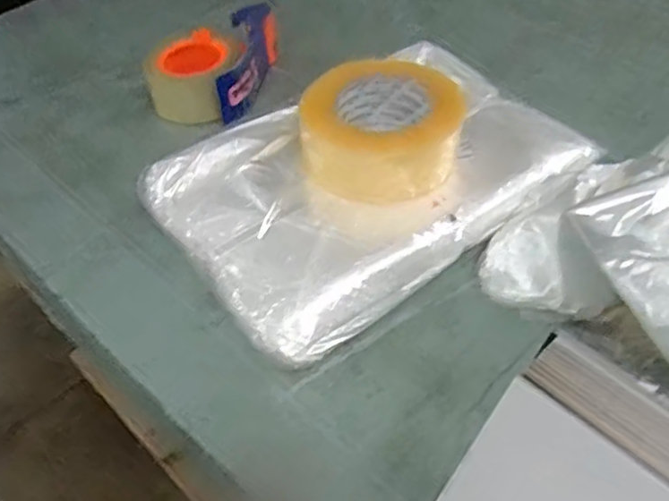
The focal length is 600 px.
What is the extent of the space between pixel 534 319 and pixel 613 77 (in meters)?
0.349

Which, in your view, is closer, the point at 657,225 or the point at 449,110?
the point at 657,225

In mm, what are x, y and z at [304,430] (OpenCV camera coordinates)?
(-20, 119, 399)

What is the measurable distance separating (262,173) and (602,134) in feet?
1.083

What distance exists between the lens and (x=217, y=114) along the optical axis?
62.0 centimetres

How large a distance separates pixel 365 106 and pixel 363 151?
0.060 metres

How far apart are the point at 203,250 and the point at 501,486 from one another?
0.876ft

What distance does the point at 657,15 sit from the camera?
0.743m

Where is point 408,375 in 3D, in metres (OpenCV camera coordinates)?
(0.051, 0.087, 0.421)

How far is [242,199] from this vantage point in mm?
495

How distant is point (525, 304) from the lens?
451 millimetres

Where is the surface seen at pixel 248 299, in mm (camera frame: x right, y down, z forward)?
(-62, 35, 434)

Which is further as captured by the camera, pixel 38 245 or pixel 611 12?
pixel 611 12

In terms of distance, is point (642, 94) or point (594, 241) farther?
point (642, 94)

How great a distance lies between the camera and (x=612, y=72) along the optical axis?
2.159ft

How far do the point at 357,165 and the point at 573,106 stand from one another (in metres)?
0.256

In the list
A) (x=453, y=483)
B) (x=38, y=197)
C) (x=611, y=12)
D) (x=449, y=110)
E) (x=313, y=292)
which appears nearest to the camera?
(x=453, y=483)

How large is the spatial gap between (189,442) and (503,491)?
198 mm

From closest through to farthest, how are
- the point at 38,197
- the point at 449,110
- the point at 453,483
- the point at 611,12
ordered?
the point at 453,483 → the point at 449,110 → the point at 38,197 → the point at 611,12

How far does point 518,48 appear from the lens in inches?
26.95

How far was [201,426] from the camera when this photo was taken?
0.404 metres

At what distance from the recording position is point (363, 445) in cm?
38.7

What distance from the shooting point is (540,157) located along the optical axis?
1.709ft
